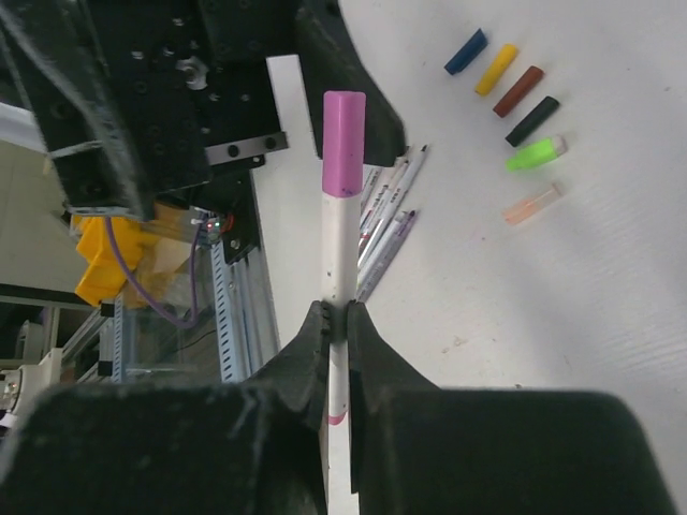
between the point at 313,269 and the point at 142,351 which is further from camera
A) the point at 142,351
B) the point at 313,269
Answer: A
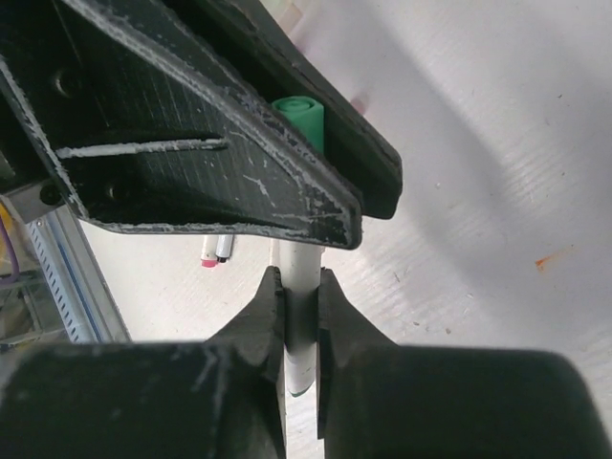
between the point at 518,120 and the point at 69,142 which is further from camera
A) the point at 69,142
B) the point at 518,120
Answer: B
